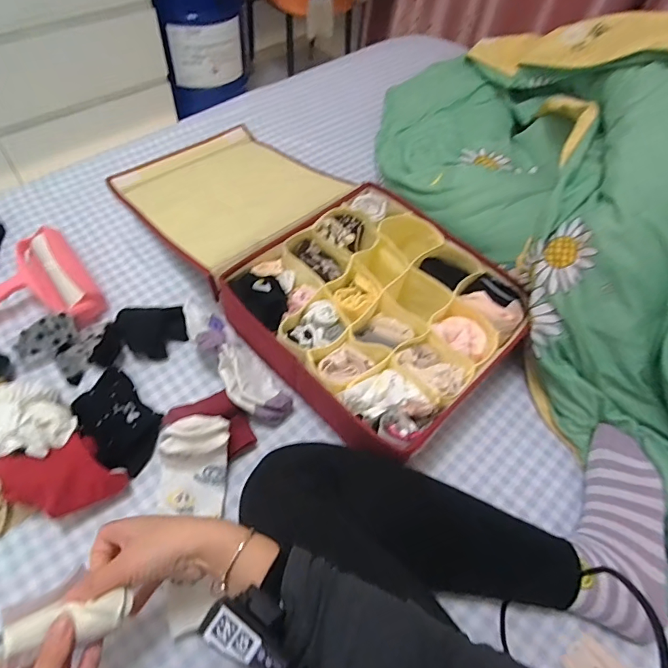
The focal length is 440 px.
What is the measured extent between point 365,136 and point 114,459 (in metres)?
0.794

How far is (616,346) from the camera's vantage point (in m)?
0.556

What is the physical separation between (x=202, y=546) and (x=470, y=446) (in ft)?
1.260

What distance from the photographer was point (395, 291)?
0.670m

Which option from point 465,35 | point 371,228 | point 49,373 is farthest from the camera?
point 465,35

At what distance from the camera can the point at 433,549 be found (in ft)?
1.712

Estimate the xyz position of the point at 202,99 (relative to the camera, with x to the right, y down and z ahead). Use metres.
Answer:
(-0.519, -0.923, 1.674)

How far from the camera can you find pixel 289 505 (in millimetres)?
485

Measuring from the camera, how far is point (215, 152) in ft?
2.903

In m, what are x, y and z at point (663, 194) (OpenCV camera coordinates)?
(0.364, -0.156, 0.501)

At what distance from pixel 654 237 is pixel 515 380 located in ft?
0.861

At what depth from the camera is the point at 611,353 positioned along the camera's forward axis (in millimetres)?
562

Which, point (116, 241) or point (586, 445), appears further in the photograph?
point (116, 241)

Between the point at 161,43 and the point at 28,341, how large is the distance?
4.290 feet

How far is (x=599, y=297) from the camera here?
541mm

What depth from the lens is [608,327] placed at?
54.8cm

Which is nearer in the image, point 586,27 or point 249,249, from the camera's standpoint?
point 249,249

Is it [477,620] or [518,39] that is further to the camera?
[518,39]

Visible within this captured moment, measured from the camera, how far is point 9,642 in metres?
0.323

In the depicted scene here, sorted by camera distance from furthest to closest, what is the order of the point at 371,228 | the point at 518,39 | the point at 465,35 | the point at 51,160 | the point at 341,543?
the point at 465,35
the point at 51,160
the point at 518,39
the point at 371,228
the point at 341,543

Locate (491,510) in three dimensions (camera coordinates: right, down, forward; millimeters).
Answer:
(180, 203, 523)

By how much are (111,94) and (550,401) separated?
1.617 m

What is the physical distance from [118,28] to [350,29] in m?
0.985
